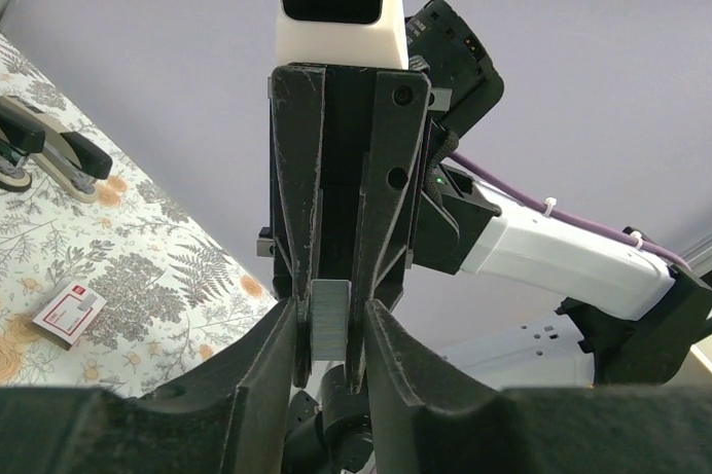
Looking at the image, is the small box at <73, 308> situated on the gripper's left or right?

Measured against the claw, the small box at <73, 308> lies left.

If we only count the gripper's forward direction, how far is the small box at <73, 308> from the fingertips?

In the pointing direction, the distance still to close between the jaws and the small box at <73, 308> is 144 mm.

